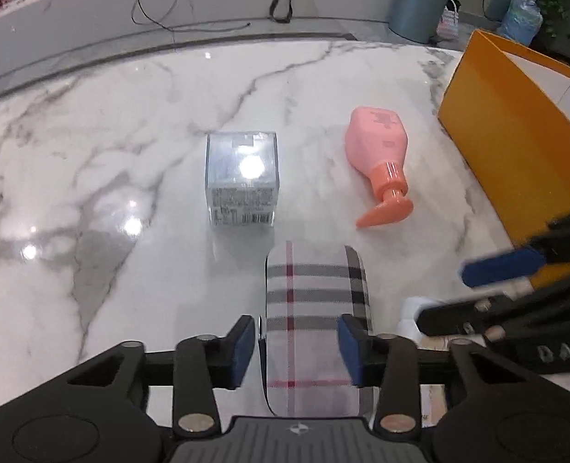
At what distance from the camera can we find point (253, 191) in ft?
0.695

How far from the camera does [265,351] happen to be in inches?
7.14

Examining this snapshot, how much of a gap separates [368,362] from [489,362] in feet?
0.115

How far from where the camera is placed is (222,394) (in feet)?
0.568

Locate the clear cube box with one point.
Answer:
[243, 178]

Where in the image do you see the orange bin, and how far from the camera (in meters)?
(522, 137), 0.223 meters

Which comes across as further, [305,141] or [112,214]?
[305,141]

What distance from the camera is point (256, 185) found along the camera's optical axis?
0.208m

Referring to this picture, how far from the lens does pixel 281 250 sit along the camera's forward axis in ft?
0.684

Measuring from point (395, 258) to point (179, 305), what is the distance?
0.149m

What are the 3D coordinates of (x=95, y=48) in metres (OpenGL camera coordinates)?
(-0.818, 0.788, -1.155)

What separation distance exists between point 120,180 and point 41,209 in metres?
0.075

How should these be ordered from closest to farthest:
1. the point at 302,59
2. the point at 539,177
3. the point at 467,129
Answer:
the point at 539,177 → the point at 467,129 → the point at 302,59

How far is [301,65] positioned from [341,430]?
39.7 cm

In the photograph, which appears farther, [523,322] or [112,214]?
[112,214]

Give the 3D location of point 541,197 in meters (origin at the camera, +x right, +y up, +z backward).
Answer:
(0.199, 0.028, -0.213)

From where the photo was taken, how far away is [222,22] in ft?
4.303

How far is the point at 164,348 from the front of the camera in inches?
7.25

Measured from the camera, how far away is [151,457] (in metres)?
0.048
